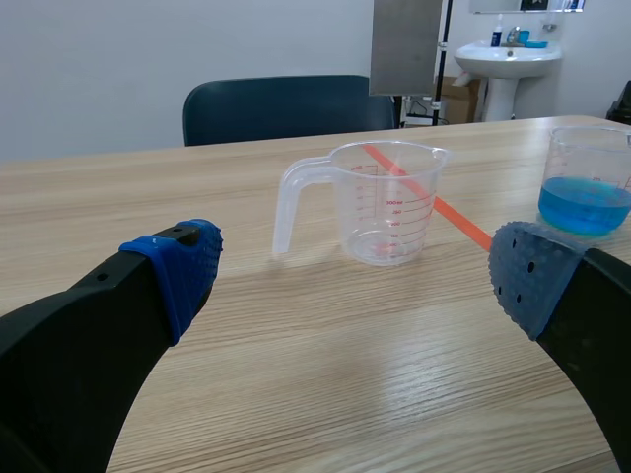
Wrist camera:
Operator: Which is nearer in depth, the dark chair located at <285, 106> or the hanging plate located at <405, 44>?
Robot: hanging plate
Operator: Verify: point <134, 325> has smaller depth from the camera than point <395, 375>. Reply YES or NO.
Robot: YES
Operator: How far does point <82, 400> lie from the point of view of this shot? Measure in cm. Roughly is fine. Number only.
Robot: 7
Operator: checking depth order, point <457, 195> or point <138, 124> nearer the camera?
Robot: point <457, 195>
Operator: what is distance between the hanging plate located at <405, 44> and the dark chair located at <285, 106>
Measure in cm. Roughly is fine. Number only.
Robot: 55
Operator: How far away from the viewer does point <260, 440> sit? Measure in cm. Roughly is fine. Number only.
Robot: 20
